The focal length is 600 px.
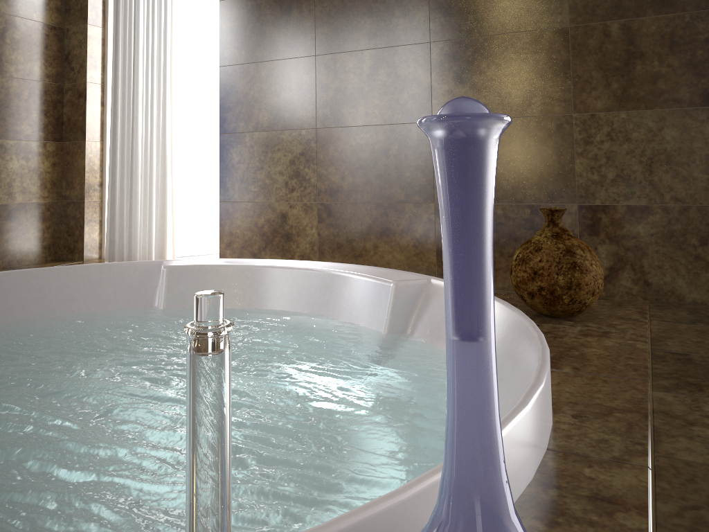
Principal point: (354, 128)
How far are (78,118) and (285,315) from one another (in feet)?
7.99

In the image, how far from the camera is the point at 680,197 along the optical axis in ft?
7.24

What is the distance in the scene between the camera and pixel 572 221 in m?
2.36

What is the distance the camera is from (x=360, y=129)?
9.18ft

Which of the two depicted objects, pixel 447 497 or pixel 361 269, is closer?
pixel 447 497

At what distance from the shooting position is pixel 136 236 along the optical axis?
3297mm

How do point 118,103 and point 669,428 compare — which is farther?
point 118,103

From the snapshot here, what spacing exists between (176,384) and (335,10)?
203 cm

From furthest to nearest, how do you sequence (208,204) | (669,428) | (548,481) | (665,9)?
1. (208,204)
2. (665,9)
3. (669,428)
4. (548,481)

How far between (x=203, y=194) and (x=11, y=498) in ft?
10.8

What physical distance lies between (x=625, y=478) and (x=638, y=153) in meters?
1.76

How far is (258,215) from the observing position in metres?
3.02

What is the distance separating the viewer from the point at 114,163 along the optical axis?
340cm

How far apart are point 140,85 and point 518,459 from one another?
310 centimetres

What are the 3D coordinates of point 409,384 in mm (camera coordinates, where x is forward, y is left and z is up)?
(1180, -109, -505)

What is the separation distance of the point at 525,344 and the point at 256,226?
2.12 meters

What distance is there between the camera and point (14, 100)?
134 inches

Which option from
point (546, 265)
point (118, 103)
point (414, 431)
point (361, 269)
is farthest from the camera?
point (118, 103)

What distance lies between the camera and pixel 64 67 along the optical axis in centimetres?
371

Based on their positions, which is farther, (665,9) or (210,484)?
(665,9)

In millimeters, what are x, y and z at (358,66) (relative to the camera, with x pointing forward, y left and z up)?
(2821, -18, 293)

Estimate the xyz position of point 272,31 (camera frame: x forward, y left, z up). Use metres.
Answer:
(3.05, 0.42, 0.49)

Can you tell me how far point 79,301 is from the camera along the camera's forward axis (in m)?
1.89
